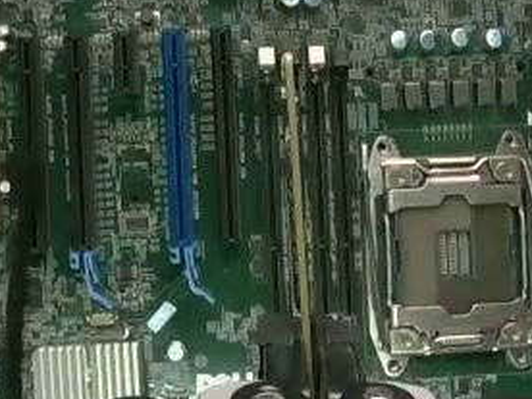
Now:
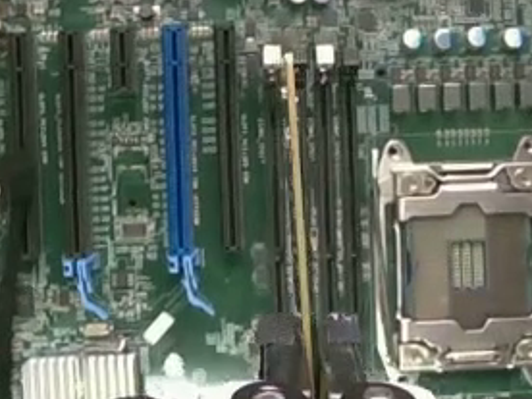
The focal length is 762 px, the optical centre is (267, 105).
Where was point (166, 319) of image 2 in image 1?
[169, 308]
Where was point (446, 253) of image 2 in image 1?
[433, 242]
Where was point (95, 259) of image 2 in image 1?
[100, 251]
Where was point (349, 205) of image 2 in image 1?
[341, 197]
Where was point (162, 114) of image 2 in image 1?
[163, 113]
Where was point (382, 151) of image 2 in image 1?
[372, 146]
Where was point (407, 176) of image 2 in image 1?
[395, 169]
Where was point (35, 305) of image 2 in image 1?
[43, 296]
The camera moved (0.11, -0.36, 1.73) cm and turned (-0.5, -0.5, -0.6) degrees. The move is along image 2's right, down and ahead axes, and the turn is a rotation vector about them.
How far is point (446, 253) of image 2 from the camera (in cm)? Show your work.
In image 1: (433, 242)
Lens distortion: small
Without the rotation = (433, 242) rotated by (0.5, 0.5, 0.6) degrees = (438, 237)
Shift in y = 237 - 253 = -16 px
Pixels from centre = 237 - 105 = 132 px
Depth = (focal length * move down - pixels from centre * move ahead) / shift = (762 * (-0.36) - 132 * 1.73) / (-16) = (-274.32 - 228.36) / (-16) = -502.68 / (-16) = 31.4 cm
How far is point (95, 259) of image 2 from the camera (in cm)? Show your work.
In image 1: (100, 251)
Lens distortion: small
Without the rotation = (100, 251) rotated by (0.5, 0.5, 0.6) degrees = (106, 242)
Shift in y = 242 - 259 = -17 px
Pixels from centre = 242 - 105 = 137 px
Depth = (focal length * move down - pixels from centre * move ahead) / shift = (762 * (-0.36) - 137 * 1.73) / (-17) = (-274.32 - 237.01) / (-17) = -511.33 / (-17) = 30.1 cm
